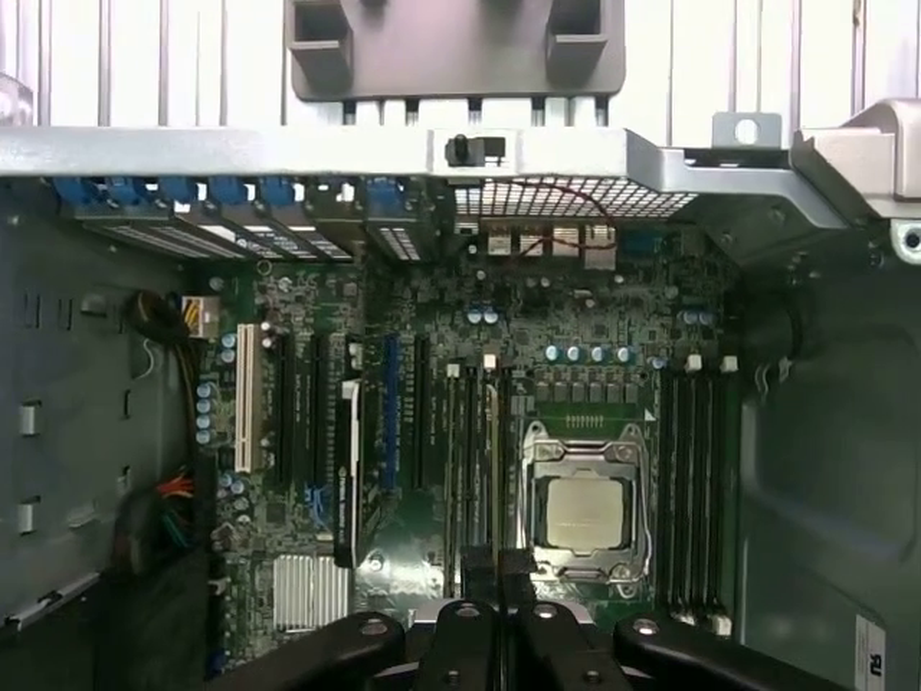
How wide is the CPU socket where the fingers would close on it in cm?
Roughly 7.2 centimetres
